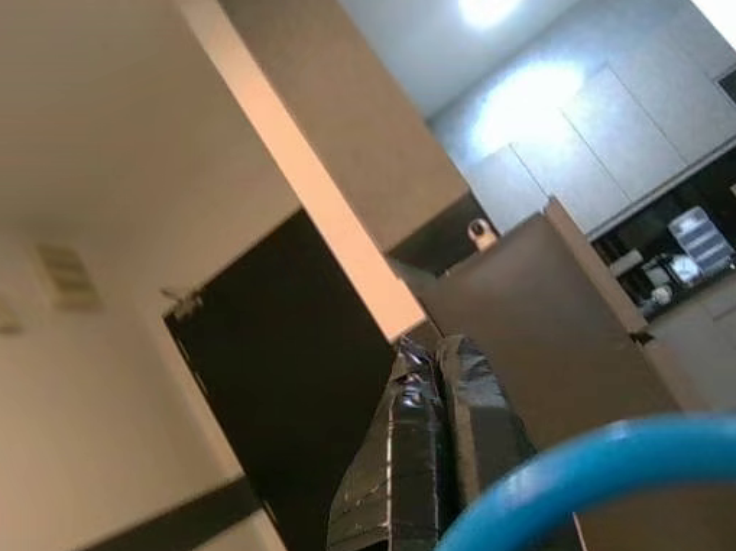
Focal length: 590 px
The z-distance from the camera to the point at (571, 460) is 6.8cm.
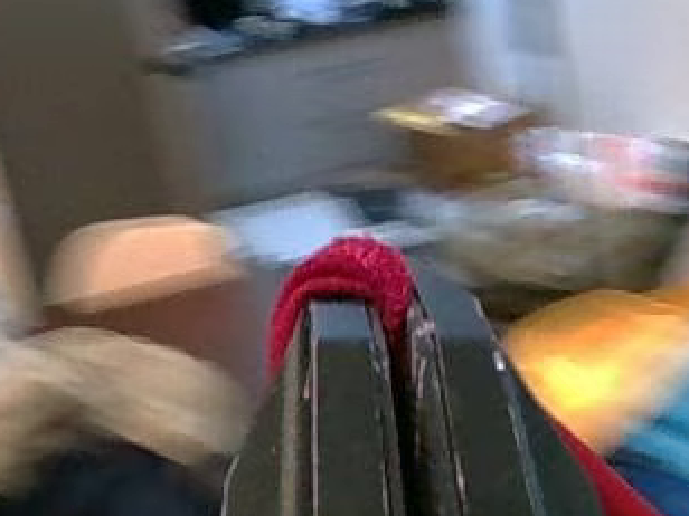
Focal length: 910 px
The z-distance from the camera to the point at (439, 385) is 8.4cm.
